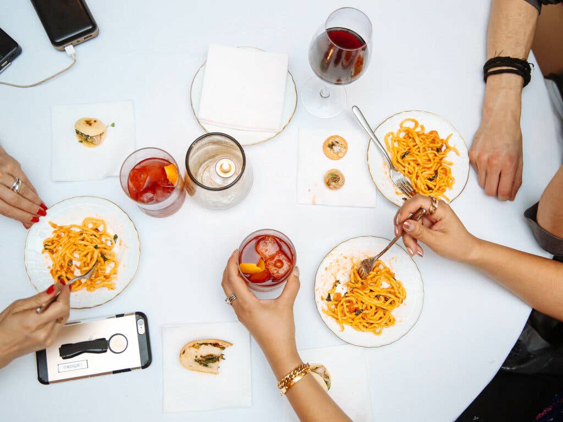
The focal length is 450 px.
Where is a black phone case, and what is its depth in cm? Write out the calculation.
Location: (142, 352)
Edges: (38, 370), (149, 340)
Span in the image = √((149 - 38)² + (370 - 340)²) = 115 px
Real span ≈ 15.8 cm
Depth = focal length × real span / span in the image = 450 × 15.8 / 115 = 61.8 cm
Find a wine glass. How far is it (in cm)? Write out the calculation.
Location: (336, 60)
Edges: (317, 116), (355, 9)
Span in the image = √((355 - 317)² + (116 - 9)²) = 114 px
Real span ≈ 15.8 cm
Depth = focal length × real span / span in the image = 450 × 15.8 / 114 = 62.4 cm
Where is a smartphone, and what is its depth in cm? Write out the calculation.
Location: (96, 348)
Edges: (38, 365), (148, 333)
Span in the image = √((148 - 38)² + (365 - 333)²) = 115 px
Real span ≈ 15.7 cm
Depth = focal length × real span / span in the image = 450 × 15.7 / 115 = 61.4 cm
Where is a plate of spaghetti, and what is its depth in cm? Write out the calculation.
Location: (83, 249)
Edges: (25, 248), (139, 251)
Span in the image = √((139 - 25)² + (251 - 248)²) = 114 px
Real span ≈ 16.0 cm
Depth = focal length × real span / span in the image = 450 × 16.0 / 114 = 63.2 cm
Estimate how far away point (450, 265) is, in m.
0.677
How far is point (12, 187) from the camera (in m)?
0.631
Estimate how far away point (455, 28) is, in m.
0.746
